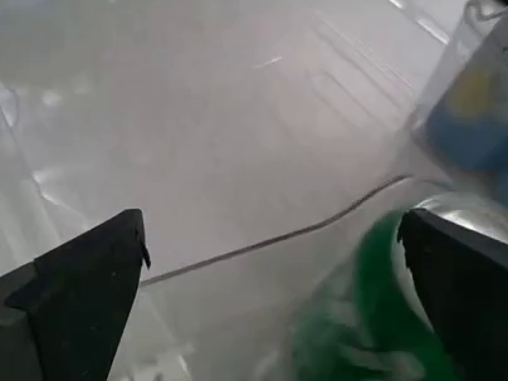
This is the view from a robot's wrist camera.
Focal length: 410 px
end effector lateral offset to the blurred green can near column 370, row 304:
right 0.033m
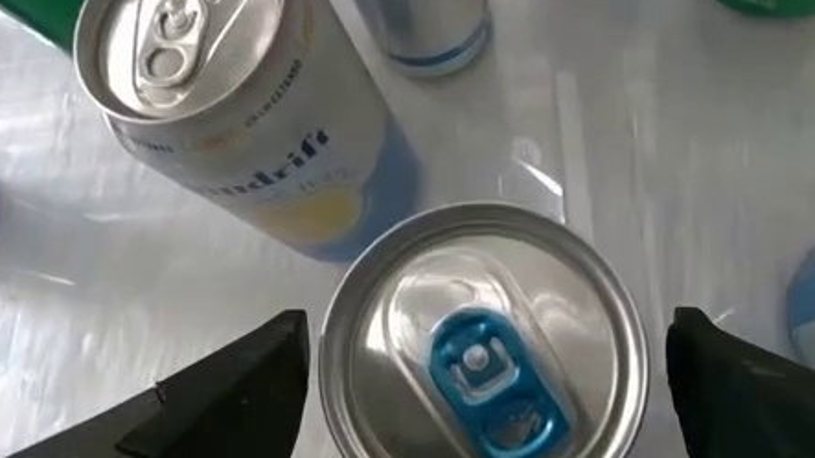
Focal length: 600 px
end effector lateral offset to the Spindrift can near column 221, row 68:
left 0.059m
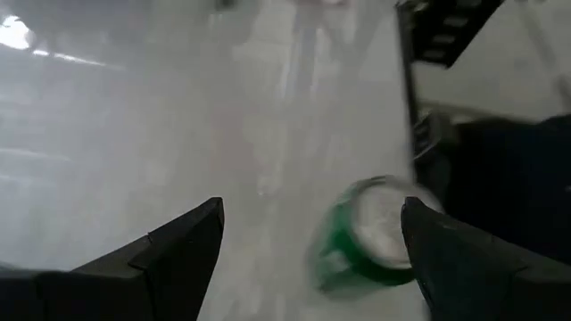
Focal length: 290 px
end effector lateral offset to the green can near column 370, row 241:
right 0.034m
